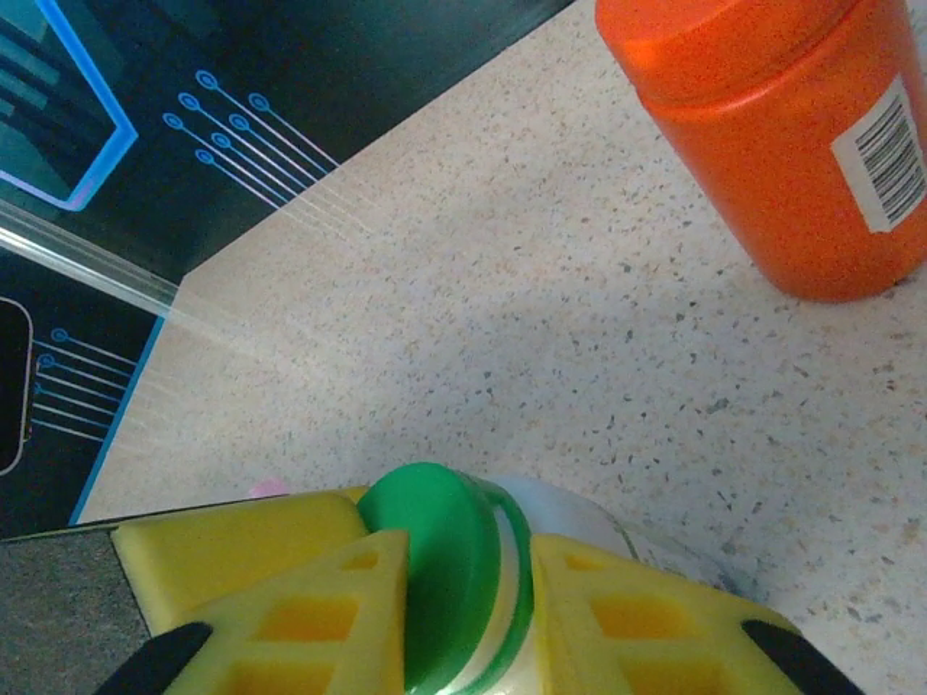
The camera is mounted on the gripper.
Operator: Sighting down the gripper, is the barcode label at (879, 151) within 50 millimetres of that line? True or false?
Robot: false
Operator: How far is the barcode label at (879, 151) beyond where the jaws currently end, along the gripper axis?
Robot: For the fingertips to be even with the barcode label at (879, 151), the arm must advance 63 millimetres.
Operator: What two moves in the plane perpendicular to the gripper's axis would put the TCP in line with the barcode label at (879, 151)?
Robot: To line the gripper up with the barcode label at (879, 151) in its own frame, it should move 90 millimetres right and 57 millimetres up.
